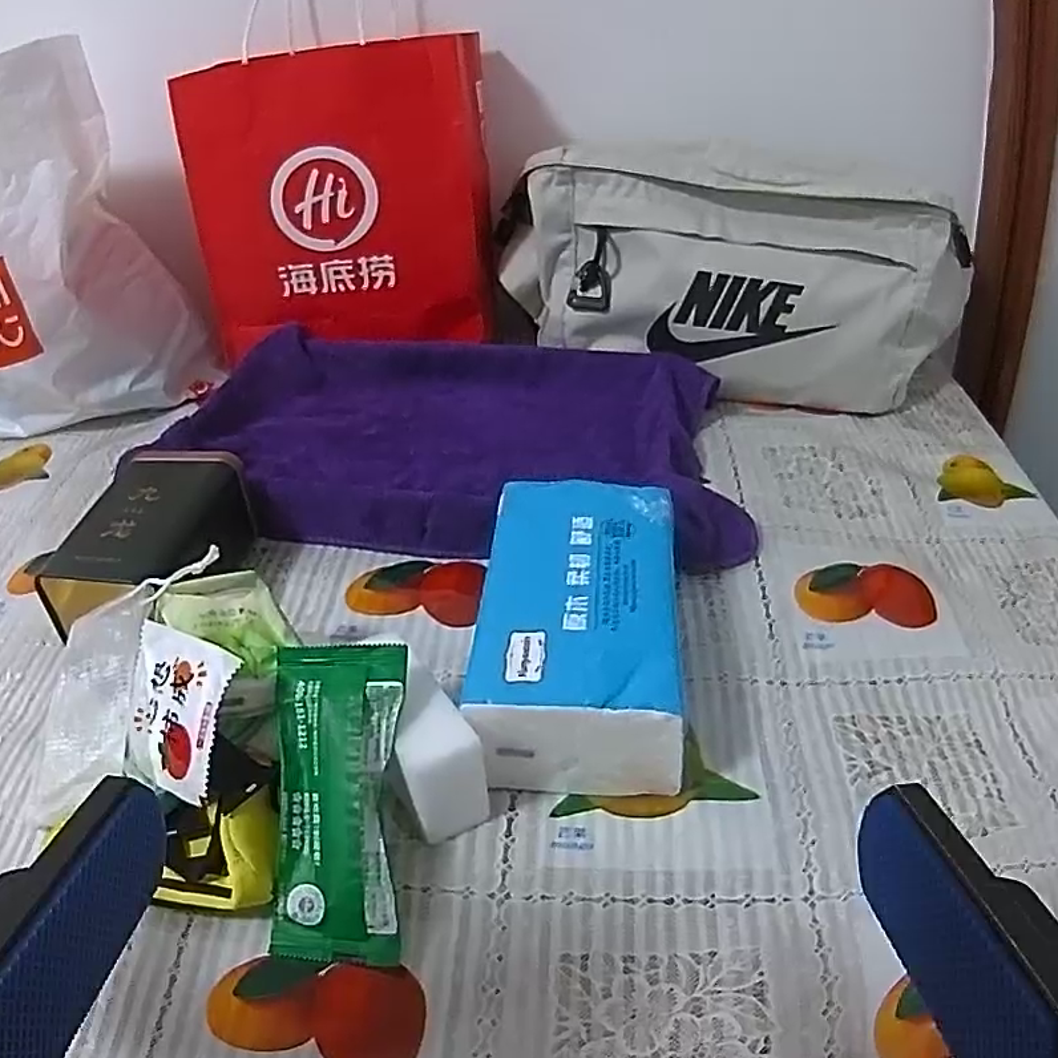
xyz of the blue tissue pack relative to the camera, in inches, axes x right, y down, z forward. -> (0.9, 1.8, 12.6)
Determine the vector, in inches, from the camera's origin to the grey Nike pouch, with components along x right, y down, z forward. -> (8.6, -7.7, 21.8)
Along the camera axes (x right, y down, z forward), how far is the green sachet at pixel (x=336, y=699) from the camera in each direction? Give signed values in inches. -> (-2.7, 2.3, 12.2)
